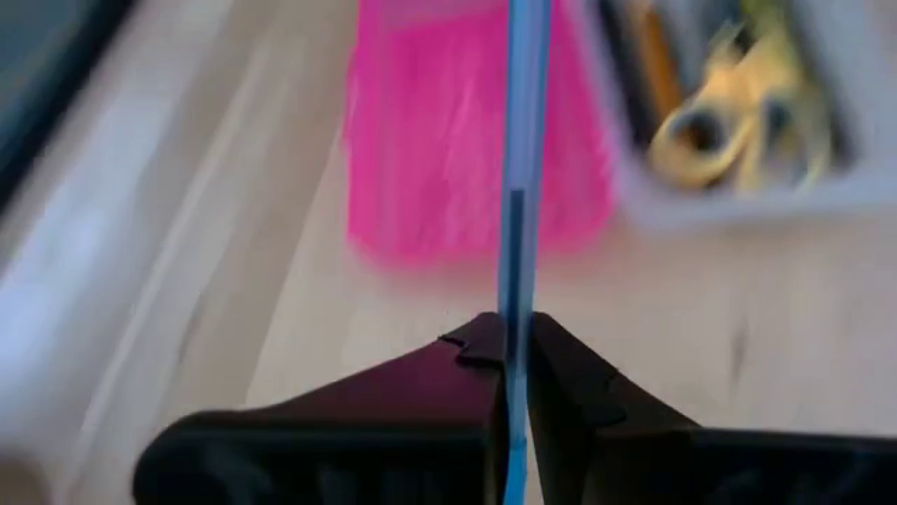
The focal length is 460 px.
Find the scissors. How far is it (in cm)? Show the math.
Location: (721, 133)
Edges: (704, 79), (830, 154)
Size in pixels = √((830 − 704)² + (154 − 79)²) = 147 px
Real size ≈ 7.2 cm
Depth = focal length × real size ÷ size in pixels = 460 × 7.2 ÷ 147 = 22.5 cm
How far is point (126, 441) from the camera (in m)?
0.233
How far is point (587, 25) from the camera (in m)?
0.286
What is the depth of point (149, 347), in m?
0.254
